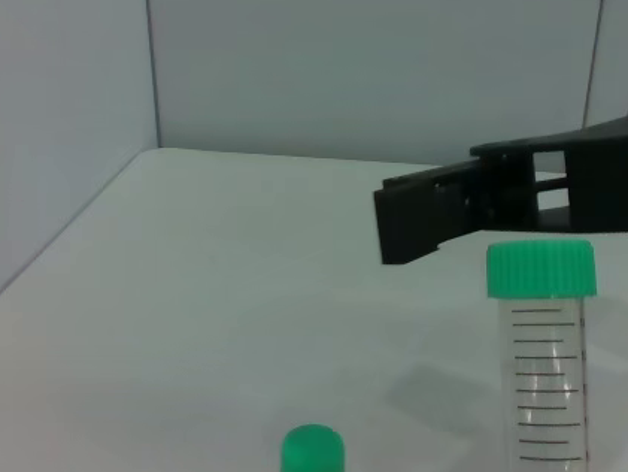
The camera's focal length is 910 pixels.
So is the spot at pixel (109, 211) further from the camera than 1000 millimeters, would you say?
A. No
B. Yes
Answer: A
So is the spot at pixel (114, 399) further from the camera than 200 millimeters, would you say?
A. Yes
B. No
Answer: A
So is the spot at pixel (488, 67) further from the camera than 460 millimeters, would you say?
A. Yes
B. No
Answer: A
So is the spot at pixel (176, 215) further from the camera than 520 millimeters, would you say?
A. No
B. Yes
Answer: B
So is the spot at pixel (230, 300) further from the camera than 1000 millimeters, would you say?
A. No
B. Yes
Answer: A
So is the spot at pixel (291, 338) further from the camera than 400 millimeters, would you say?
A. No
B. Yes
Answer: B
